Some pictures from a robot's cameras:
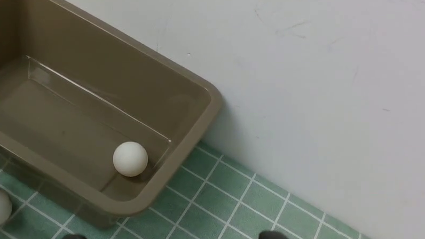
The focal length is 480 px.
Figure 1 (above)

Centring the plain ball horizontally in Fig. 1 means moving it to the right.
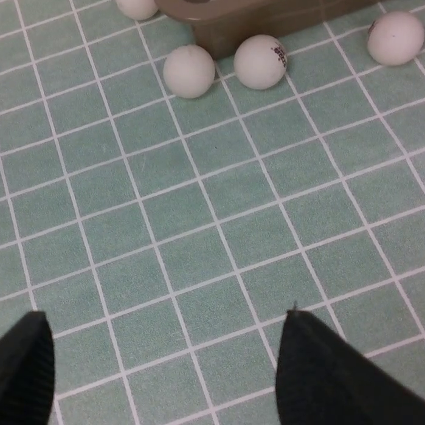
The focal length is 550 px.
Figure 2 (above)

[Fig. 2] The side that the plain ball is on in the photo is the right.
